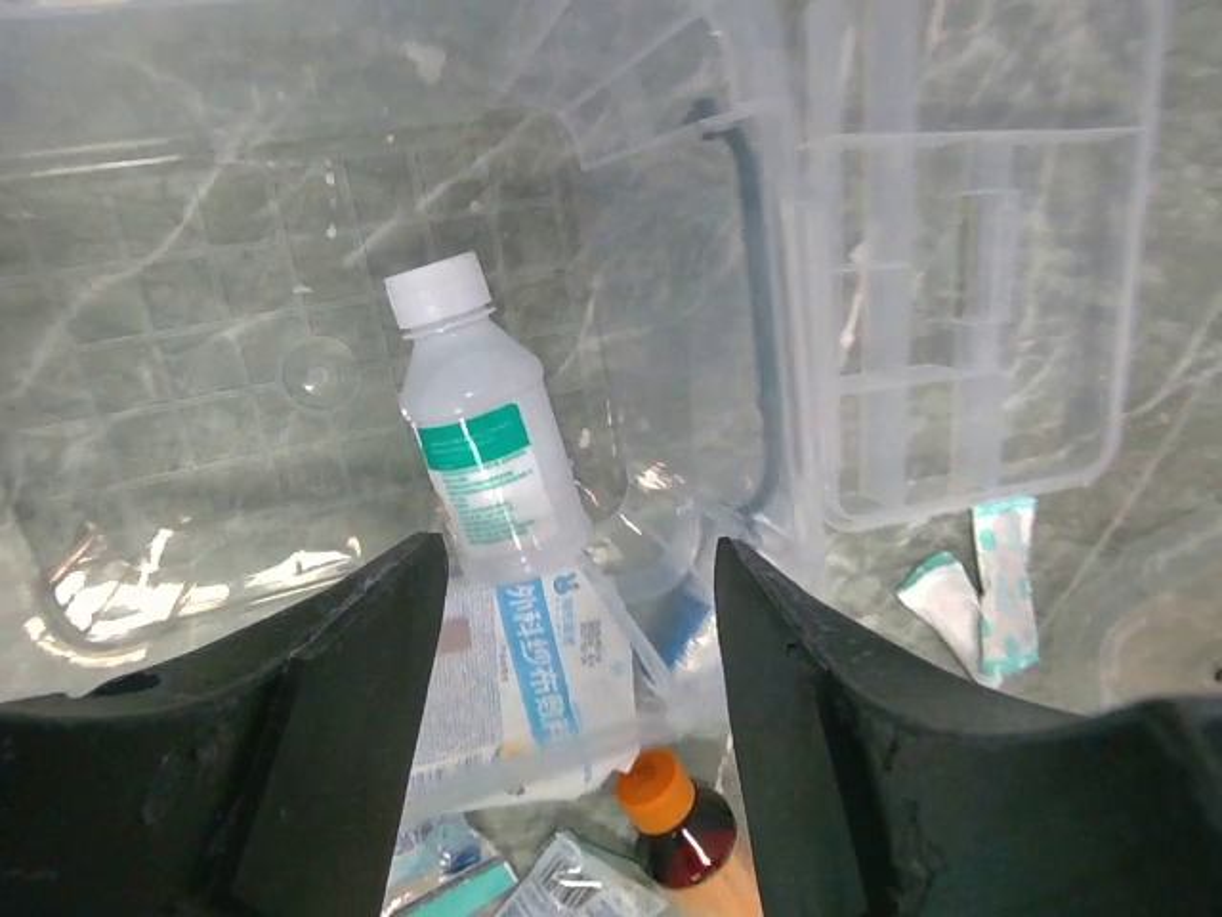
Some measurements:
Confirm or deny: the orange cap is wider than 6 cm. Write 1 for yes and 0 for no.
0
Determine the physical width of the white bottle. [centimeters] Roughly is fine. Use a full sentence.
In reality, the white bottle is 4 cm wide.
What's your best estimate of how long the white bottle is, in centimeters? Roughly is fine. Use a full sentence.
The maximum extent of the white bottle is roughly 10 cm.
